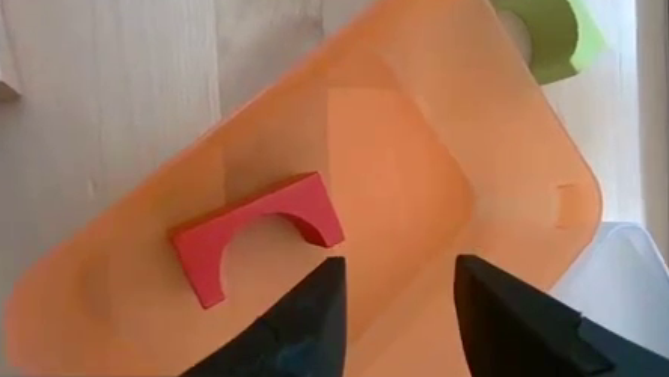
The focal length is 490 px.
Camera distance of the point at column 519, row 321 in metres?
~0.072 metres.
From the camera, how far is the point at column 656, row 258 in metres?
~0.212 metres.
What depth would a depth sensor at the camera report for the point at column 33, row 318 in metres?
~0.132 metres.
Which is nearer in depth, the point at column 237, row 245 or the point at column 29, row 309?
The point at column 29, row 309.
For this image, determine the depth of the point at column 583, row 349. [metres]
~0.063 metres.
